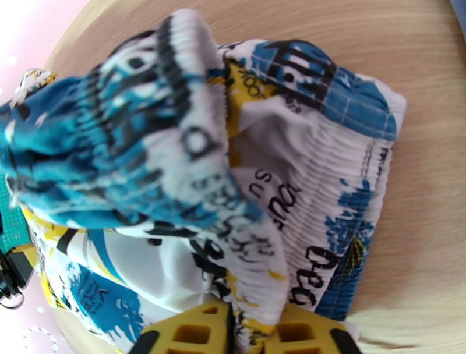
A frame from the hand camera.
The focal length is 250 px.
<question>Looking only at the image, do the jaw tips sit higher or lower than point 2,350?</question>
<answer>higher</answer>
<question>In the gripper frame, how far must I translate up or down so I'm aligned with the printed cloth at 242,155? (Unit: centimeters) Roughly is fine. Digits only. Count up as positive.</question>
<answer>6</answer>
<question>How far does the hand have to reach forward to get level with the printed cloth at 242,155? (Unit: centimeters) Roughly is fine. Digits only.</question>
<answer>1</answer>
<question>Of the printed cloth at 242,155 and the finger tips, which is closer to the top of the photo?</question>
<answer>the printed cloth at 242,155</answer>
